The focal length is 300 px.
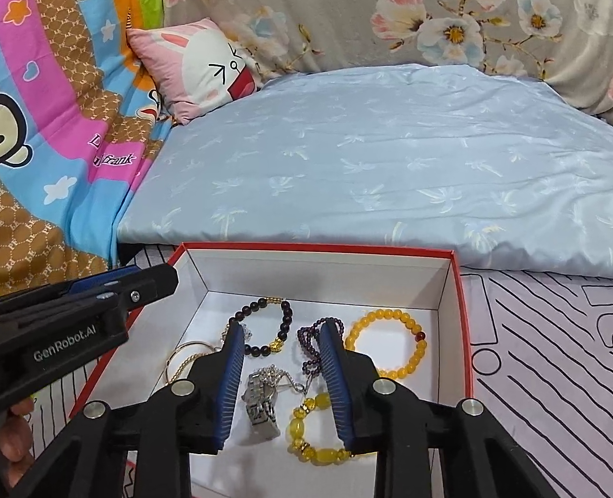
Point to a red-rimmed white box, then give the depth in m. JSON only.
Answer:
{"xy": [313, 249], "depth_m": 0.226}

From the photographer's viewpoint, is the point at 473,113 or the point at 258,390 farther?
the point at 473,113

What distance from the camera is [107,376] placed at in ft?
0.542

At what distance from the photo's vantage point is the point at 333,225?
11.30 inches

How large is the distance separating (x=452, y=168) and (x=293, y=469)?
1.199 ft

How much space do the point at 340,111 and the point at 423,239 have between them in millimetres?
421

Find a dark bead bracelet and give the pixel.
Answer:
[286, 315]

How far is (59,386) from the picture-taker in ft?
0.678

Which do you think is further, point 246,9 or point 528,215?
point 246,9

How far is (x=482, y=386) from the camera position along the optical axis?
17.4 cm

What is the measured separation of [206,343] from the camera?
9.51 inches

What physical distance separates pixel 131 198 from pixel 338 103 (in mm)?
479

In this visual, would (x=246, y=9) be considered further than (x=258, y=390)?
Yes

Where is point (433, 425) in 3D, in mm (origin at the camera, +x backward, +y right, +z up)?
(-66, 36, -48)

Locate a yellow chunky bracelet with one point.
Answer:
[313, 434]

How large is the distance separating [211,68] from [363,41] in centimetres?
48.0

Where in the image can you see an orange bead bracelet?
(416, 356)

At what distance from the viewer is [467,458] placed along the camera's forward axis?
0.164 feet

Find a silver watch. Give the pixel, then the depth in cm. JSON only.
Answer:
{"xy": [262, 403], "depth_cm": 17.8}

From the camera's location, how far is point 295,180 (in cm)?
36.5

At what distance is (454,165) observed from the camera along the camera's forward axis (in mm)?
346

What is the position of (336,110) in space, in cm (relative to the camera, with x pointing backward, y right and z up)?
(-58.1, 6.8, 29.2)

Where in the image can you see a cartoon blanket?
(39, 79)
